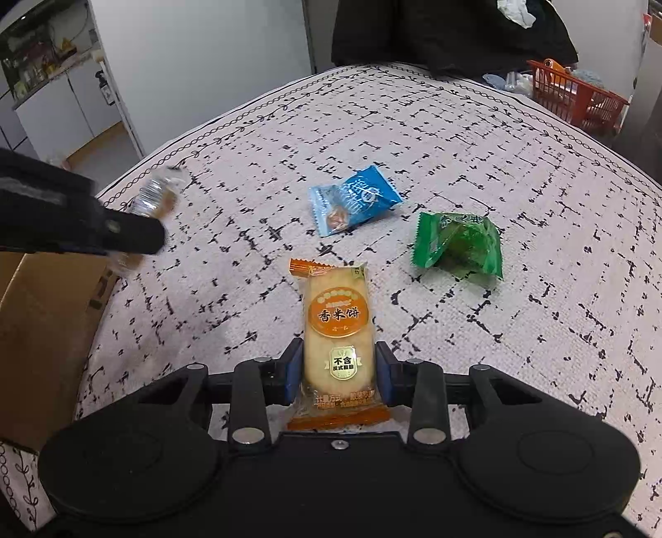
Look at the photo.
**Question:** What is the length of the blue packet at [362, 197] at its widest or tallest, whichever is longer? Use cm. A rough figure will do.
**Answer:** 6 centimeters

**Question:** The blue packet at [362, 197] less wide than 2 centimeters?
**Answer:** No

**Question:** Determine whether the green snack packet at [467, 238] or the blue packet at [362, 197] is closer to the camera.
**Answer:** The green snack packet

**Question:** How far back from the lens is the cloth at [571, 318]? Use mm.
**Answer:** 148 millimeters

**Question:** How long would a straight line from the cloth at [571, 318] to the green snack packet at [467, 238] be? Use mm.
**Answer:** 85 millimeters

